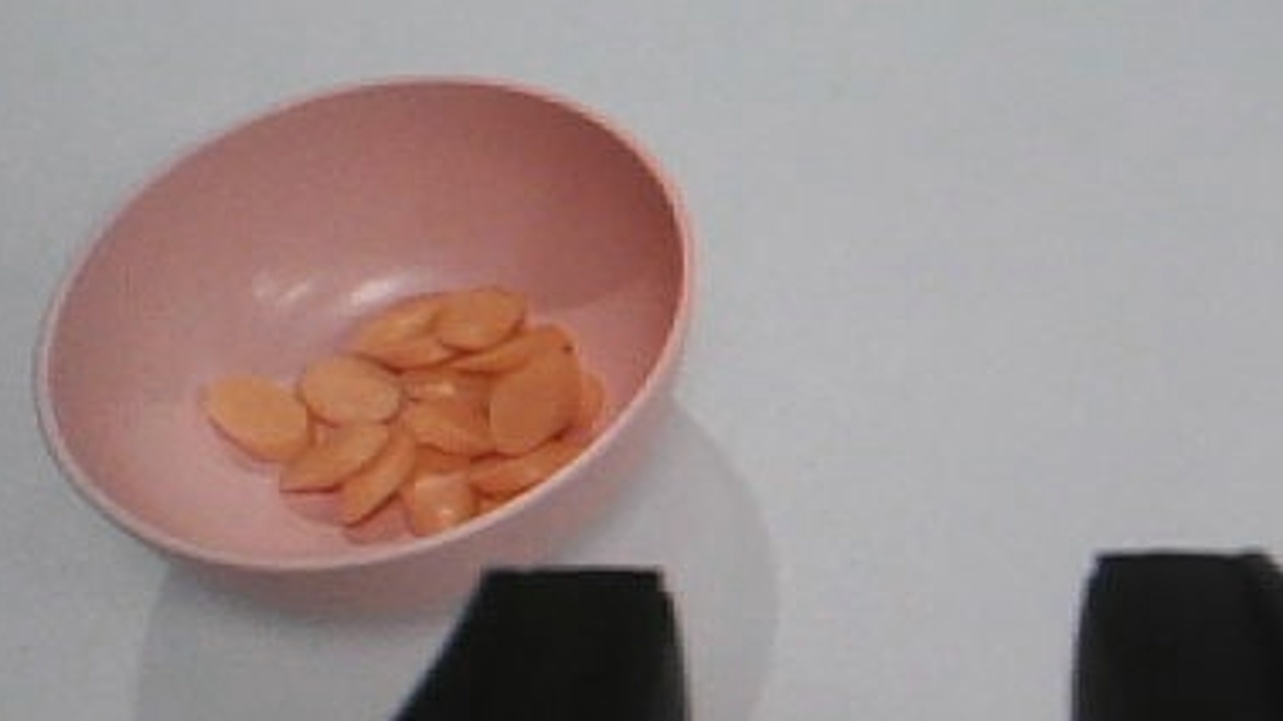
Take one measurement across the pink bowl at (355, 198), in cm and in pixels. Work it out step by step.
True size ≈ 13.1 cm
Opposite edges: (45, 324), (685, 324)
Size in the image = 685 − 45 = 640 px
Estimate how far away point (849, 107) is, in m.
0.469
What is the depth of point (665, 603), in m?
0.114
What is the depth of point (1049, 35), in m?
0.487
